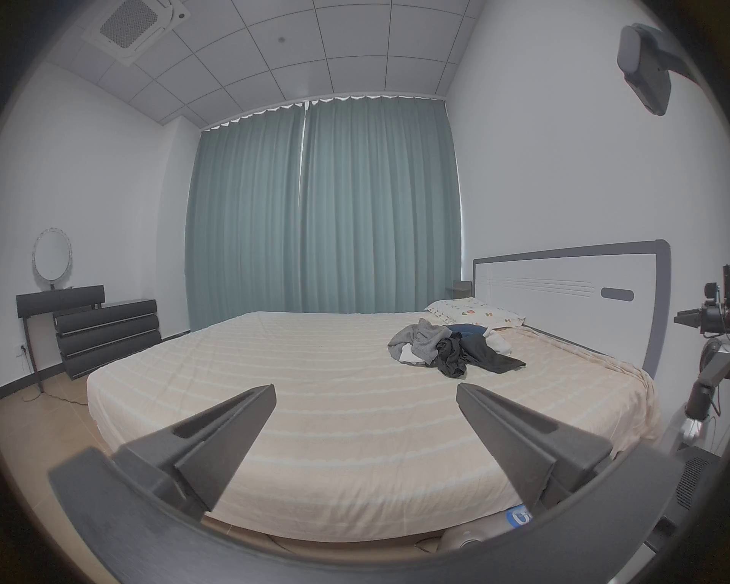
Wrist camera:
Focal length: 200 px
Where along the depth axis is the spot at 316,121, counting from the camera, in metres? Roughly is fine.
Maybe 1.81 metres.

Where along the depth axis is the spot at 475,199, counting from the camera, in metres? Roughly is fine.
Maybe 1.54 metres.

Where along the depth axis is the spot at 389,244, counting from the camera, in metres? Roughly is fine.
Maybe 1.92 metres.

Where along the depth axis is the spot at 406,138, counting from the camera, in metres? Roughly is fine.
Maybe 1.81 metres.

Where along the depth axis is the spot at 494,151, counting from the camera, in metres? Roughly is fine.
Maybe 1.13 metres.

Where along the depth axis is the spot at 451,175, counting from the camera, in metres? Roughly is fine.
Maybe 1.83 metres.

